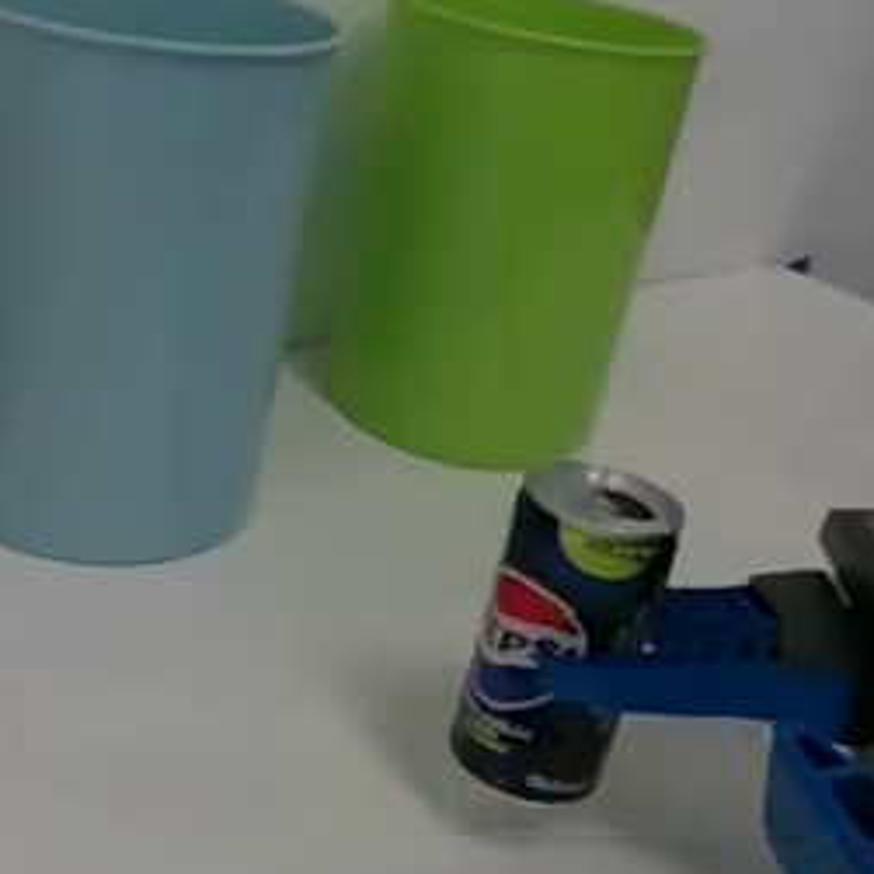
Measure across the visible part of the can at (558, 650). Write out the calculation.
Physical span ≈ 10.7 cm
Opposite edges: (516, 794), (612, 470)
Span in pixels = √((612 - 516)² + (794 - 470)²) = 338 px
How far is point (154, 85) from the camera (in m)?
0.455
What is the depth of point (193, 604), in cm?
53.0
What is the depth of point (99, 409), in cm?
51.1
